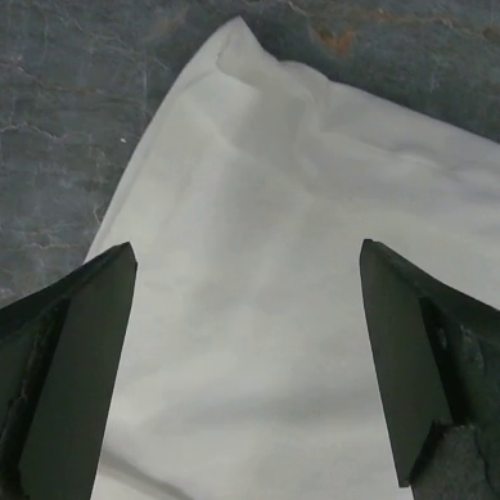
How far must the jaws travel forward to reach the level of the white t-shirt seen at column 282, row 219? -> Around 61 millimeters
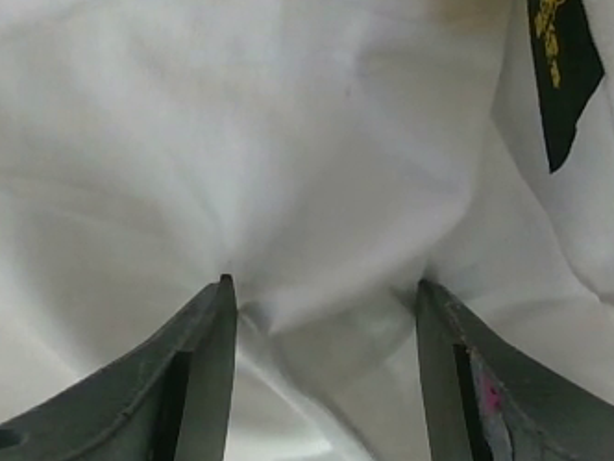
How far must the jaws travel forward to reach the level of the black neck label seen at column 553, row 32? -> Around 12 millimeters
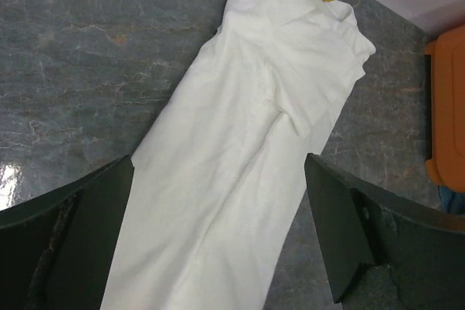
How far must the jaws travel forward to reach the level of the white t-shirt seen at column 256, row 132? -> Around 184 millimeters
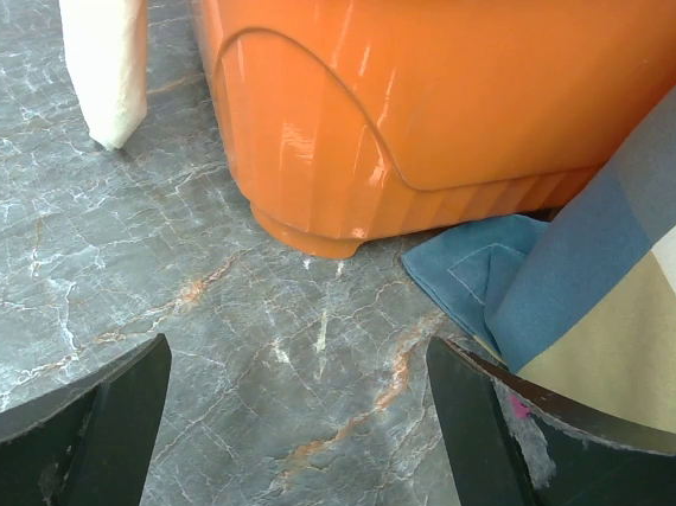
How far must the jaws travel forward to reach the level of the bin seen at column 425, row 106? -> Around 70 millimeters
